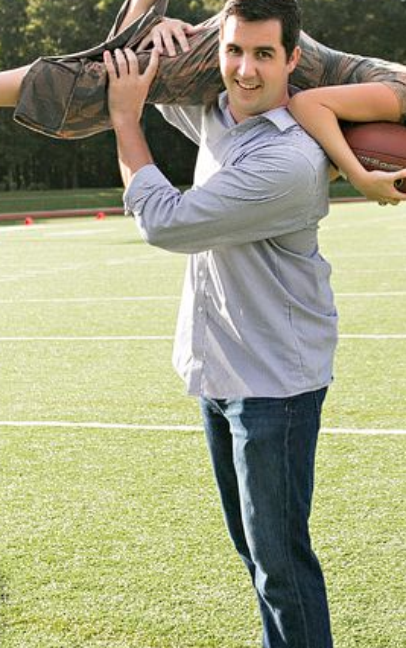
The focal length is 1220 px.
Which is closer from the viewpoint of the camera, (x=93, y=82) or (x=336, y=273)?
(x=93, y=82)

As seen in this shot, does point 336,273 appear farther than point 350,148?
Yes

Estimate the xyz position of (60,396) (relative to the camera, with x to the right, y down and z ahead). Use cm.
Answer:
(-91, 46, 778)

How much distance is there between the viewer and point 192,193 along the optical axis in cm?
263

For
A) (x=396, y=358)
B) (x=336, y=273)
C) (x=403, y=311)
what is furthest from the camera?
(x=336, y=273)

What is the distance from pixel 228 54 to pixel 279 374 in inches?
28.8

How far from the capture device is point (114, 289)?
13.9 meters

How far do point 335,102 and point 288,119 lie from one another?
0.12 m

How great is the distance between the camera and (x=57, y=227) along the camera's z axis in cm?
3038

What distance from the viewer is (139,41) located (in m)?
2.98

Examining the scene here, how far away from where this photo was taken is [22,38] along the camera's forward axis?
5412 centimetres

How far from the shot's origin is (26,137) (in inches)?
2103

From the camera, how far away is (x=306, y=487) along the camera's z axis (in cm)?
287

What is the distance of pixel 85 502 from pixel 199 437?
126cm

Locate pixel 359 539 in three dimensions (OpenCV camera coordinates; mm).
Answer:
(607, 832, 4729)

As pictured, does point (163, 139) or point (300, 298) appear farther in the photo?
point (163, 139)

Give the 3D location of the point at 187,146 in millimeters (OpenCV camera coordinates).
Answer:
(-765, -8897, 60801)

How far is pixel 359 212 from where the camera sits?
108ft

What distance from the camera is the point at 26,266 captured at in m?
17.7

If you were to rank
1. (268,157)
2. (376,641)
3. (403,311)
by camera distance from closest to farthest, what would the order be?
(268,157), (376,641), (403,311)

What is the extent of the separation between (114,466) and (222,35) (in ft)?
11.7

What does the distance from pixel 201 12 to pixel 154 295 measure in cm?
4603

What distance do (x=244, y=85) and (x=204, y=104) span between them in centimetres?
27
